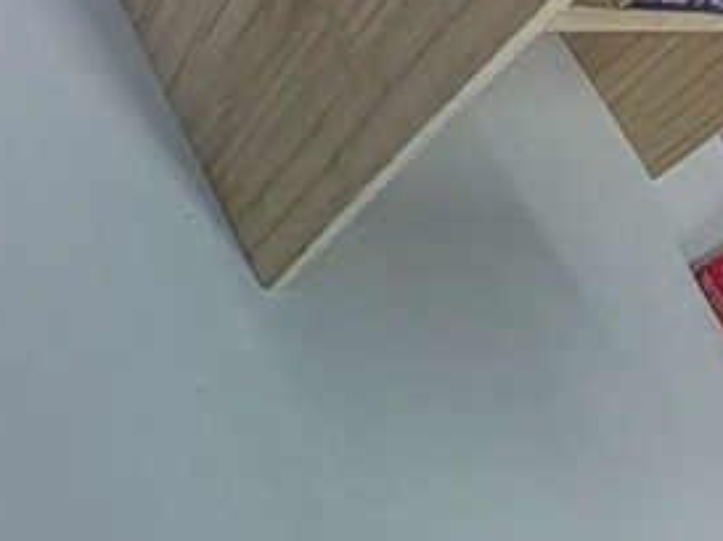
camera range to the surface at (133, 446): 372 mm.
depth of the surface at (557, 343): 542 mm.
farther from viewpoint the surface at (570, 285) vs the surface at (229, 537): The surface at (570, 285).
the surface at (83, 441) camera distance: 361 mm.
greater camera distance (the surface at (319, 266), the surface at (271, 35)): The surface at (319, 266).
